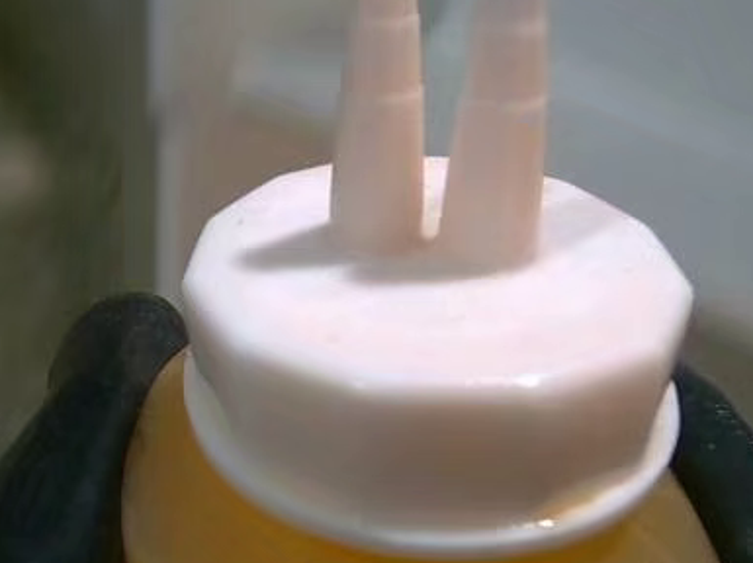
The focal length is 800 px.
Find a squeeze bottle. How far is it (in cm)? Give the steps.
Pixel: (419, 556)
Opposite edges: (188, 350), (675, 350)
Size in the image = 675 - 188 = 487 px
True size ~ 3.6 cm
Depth = focal length * true size / size in the image = 800 * 3.6 / 487 = 5.9 cm
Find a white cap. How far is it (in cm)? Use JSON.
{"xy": [437, 341], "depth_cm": 5.5}
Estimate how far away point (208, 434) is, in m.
0.061
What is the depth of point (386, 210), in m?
0.061
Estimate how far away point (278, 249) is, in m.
0.063
